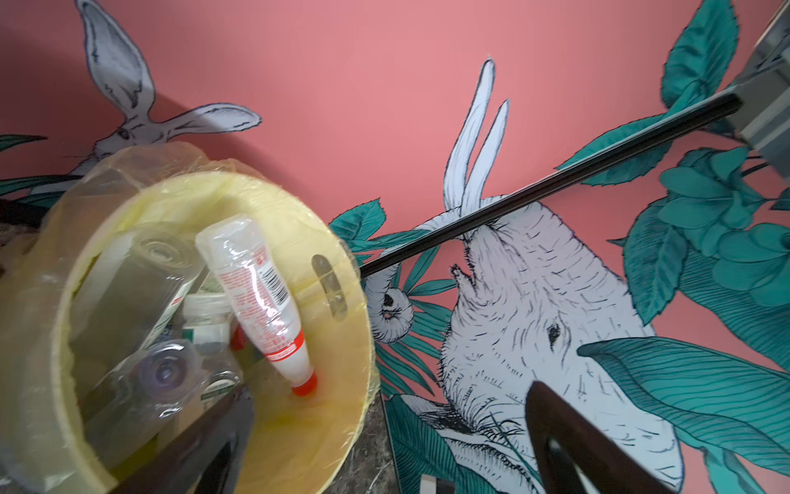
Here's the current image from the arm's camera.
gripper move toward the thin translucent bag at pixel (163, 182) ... 0.159 meters left, then 0.033 meters up, then 0.129 meters forward.
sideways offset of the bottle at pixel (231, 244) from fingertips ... 0.139 meters left.
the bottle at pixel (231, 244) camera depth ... 0.248 meters.
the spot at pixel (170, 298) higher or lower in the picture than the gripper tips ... Higher.
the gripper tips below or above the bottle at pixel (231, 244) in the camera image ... Below.
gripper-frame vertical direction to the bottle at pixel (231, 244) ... Down.
